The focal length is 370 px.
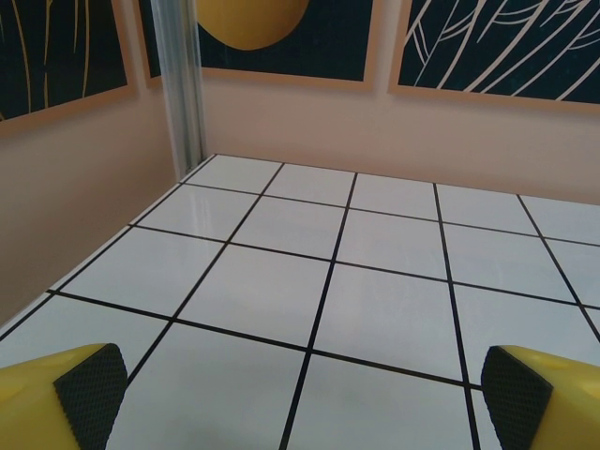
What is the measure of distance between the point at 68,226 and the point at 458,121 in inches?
17.48

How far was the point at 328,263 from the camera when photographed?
330mm

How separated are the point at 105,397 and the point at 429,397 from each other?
19.5cm

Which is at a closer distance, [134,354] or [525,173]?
[134,354]

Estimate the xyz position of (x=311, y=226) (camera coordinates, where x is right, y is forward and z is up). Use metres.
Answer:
(0.014, 0.380, 0.001)

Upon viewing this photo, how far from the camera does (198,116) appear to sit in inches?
20.47

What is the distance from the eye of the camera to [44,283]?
1.075 ft

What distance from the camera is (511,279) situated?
0.318 m

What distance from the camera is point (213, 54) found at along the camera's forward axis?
18.99 inches

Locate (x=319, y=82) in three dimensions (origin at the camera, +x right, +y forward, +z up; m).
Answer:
(0.026, 0.466, 0.182)

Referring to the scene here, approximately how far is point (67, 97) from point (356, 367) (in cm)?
34.7

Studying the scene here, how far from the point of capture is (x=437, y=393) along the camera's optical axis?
0.225m

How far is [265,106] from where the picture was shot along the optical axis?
19.60 inches

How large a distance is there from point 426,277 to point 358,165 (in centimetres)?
23.0

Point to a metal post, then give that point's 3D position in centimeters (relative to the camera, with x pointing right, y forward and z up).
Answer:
(179,84), at (-15.5, 48.2, 18.6)

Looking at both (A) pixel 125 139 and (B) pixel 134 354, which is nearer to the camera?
(B) pixel 134 354

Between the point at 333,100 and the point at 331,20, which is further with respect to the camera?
the point at 333,100

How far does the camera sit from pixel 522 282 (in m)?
0.315
